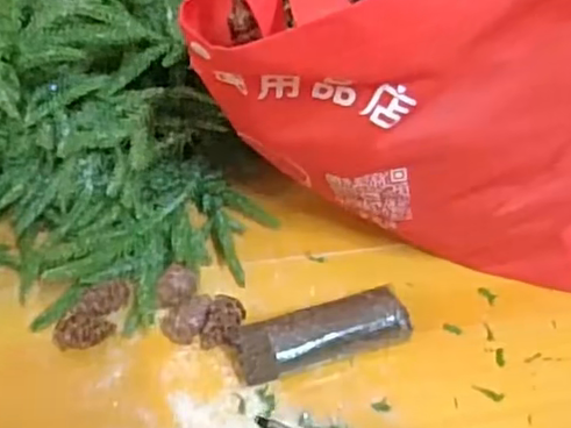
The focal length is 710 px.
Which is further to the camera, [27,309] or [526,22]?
[27,309]

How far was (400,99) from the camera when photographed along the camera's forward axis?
1.240 ft

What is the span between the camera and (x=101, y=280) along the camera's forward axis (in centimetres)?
46.9

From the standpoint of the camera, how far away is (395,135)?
39.4 cm

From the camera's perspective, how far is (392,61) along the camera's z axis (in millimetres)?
356

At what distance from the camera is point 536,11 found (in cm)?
39.0

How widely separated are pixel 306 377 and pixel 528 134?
0.203 meters

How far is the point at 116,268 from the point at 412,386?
8.11 inches

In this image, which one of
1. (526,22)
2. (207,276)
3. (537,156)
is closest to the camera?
(526,22)

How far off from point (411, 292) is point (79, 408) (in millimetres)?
229

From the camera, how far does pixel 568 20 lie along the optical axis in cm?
40.6

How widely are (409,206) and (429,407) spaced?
12.5cm

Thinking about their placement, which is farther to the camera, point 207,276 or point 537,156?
point 207,276

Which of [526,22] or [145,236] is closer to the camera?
[526,22]

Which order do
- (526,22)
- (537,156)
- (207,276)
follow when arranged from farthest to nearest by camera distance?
(207,276), (537,156), (526,22)

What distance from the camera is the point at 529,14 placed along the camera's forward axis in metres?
0.388

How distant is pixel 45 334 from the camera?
0.466 m

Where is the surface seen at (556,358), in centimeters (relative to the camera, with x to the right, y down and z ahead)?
(17.9, 9.6, 46.7)

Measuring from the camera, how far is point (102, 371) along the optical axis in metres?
0.452

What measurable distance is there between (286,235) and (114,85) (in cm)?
16.0

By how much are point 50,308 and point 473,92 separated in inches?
11.86

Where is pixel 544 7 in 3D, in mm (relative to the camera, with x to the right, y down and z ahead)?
(144, -114, 392)

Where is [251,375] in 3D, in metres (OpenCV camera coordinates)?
(-0.020, 0.098, 0.434)
